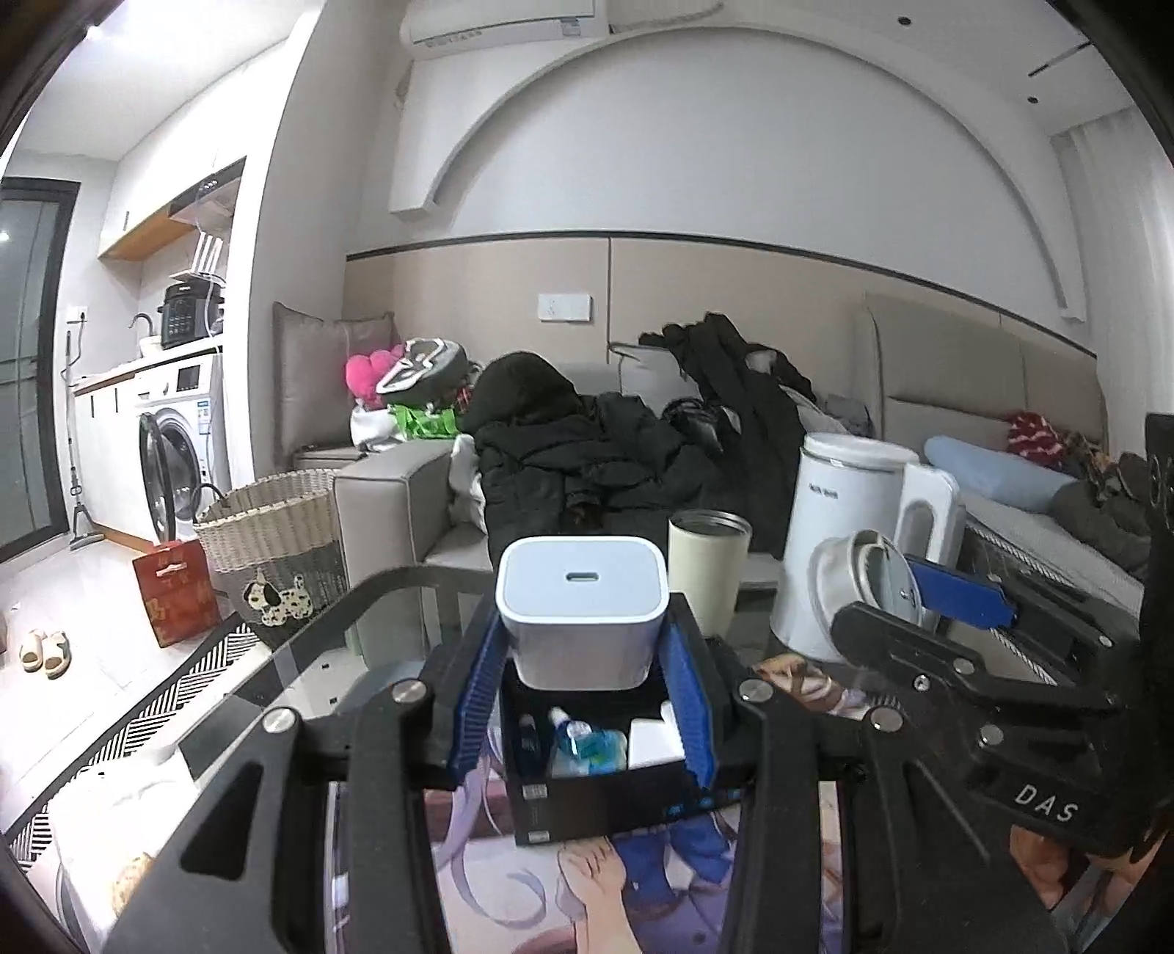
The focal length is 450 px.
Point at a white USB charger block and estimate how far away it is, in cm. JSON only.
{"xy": [583, 608], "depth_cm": 10.6}
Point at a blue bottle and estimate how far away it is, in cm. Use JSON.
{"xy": [580, 740], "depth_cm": 26.7}
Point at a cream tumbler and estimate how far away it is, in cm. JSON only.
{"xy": [707, 569], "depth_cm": 41.6}
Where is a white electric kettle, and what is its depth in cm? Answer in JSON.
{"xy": [808, 526], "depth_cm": 41.4}
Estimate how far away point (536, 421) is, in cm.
113.0
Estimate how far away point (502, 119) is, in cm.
128.4
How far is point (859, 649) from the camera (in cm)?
11.6
